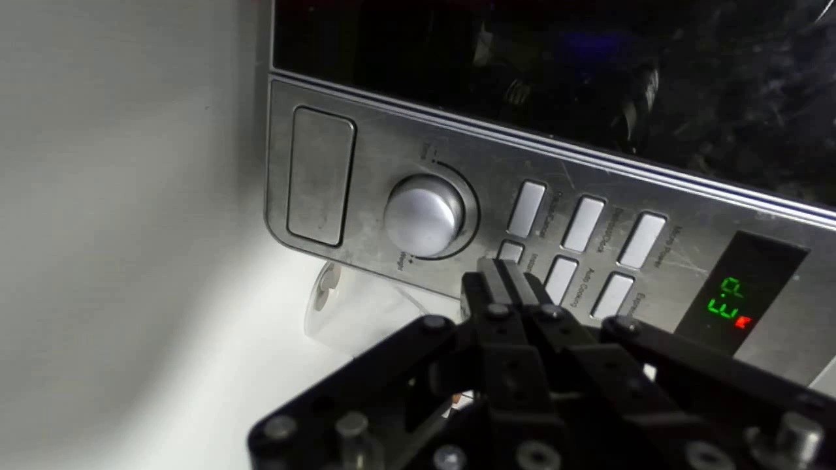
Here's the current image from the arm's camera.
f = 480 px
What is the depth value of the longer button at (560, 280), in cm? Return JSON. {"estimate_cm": 18.5}
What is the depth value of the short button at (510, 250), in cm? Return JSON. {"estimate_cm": 18.5}
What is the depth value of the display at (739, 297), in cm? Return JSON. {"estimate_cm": 17.2}
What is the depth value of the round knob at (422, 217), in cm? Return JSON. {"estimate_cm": 18.0}
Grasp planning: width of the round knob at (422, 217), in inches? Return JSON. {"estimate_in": 1.1}
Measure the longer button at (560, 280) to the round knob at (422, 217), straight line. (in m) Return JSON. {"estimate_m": 0.059}
